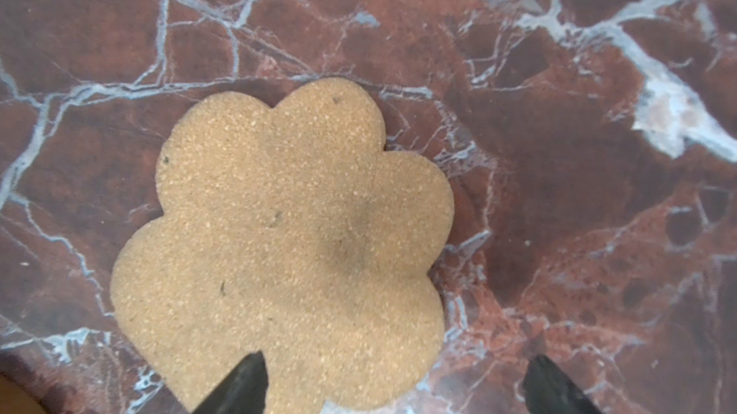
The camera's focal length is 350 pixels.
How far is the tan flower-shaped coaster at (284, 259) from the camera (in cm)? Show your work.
Actual size ≈ 11.8 cm
Opposite edges: (169, 137), (408, 389)
Size in pixels = √((408 − 169)² + (389 − 137)²) = 347 px
Distance from the camera = focal length × actual size / size in pixels = 350 × 11.8 / 347 = 11.9 cm
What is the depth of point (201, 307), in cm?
12.6
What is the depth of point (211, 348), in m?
0.126
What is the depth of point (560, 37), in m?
0.120
